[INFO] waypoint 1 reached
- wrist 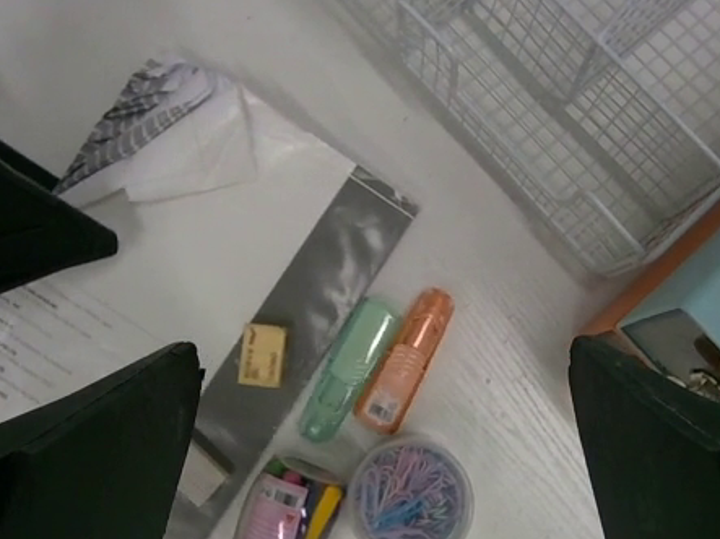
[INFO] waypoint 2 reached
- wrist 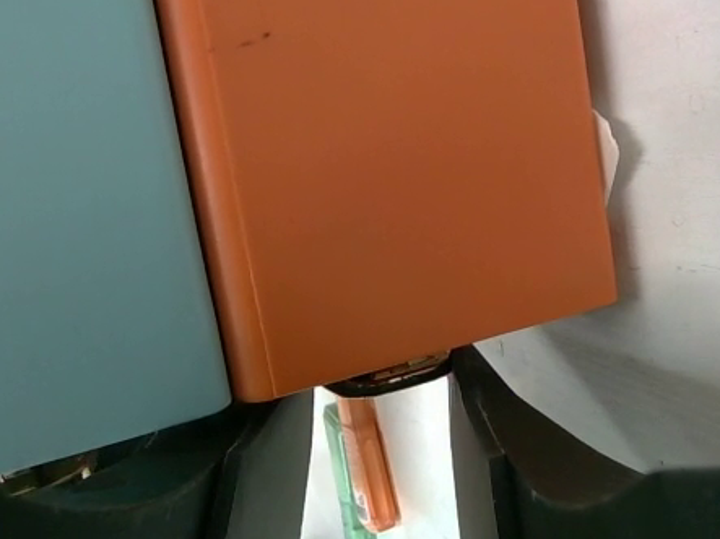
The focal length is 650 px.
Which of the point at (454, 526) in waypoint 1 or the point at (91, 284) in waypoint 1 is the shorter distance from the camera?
the point at (454, 526) in waypoint 1
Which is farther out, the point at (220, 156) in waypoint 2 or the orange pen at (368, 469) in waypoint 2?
the orange pen at (368, 469) in waypoint 2
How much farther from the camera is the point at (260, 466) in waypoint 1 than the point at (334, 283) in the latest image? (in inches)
10 inches
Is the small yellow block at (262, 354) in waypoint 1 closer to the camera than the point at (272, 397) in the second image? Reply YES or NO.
NO
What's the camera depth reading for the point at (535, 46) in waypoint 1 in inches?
approx. 16 inches
